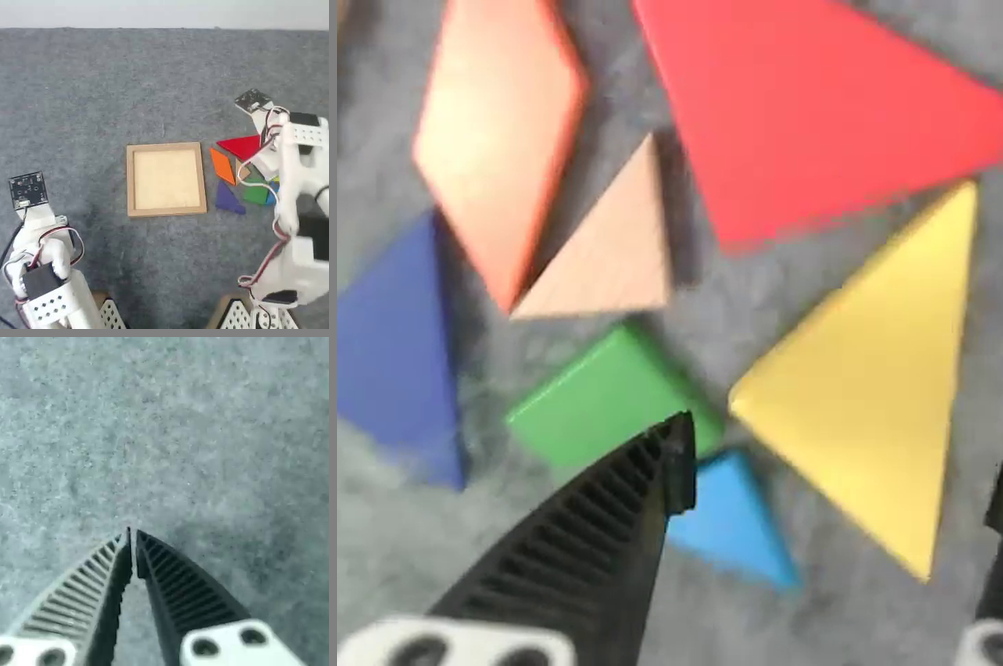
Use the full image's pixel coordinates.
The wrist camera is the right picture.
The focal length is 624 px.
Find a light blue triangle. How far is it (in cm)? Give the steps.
Pixel: (733, 521)
Endpoints: (686, 550), (770, 513)
Size in the image = √((770 − 686)² + (550 − 513)²) = 92 px
Actual size ≈ 2.2 cm
Depth = focal length × actual size / size in the image = 624 × 2.2 / 92 = 14.9 cm
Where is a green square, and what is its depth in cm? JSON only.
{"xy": [600, 402], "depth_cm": 14.1}
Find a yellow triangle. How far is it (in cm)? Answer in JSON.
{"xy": [870, 361], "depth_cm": 14.0}
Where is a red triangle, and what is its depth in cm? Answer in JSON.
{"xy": [813, 111], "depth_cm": 12.0}
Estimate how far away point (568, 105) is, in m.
0.119
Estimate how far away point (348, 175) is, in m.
0.131
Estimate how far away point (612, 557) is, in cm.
9.1
